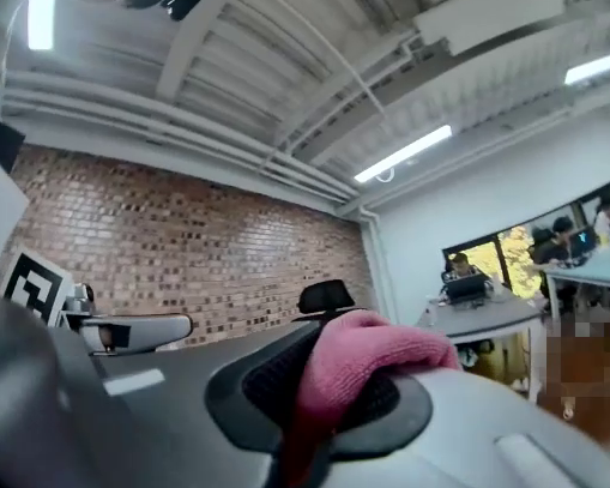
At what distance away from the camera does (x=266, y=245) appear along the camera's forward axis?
189.9 centimetres

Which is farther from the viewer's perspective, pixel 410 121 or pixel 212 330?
pixel 410 121

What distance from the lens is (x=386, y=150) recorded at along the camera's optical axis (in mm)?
2255

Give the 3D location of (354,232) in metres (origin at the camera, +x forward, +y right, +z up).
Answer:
(3.268, 0.913, 0.222)

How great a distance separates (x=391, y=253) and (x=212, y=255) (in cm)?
283.7

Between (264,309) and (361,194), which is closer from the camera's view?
(264,309)

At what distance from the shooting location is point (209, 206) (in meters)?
1.564

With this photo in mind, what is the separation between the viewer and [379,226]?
3079 millimetres

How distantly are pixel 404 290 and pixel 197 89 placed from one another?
3875 mm

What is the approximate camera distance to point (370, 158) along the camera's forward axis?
245.1cm

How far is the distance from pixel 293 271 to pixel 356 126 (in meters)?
1.686

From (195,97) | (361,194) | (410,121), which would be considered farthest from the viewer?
(361,194)

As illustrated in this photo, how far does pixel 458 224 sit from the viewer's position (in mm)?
2275

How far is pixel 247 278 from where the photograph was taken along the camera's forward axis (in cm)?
165.0

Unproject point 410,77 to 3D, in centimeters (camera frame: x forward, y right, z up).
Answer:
(109.5, 92.5, 152.2)

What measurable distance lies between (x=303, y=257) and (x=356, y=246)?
1.371 metres

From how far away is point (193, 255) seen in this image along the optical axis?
1373 millimetres
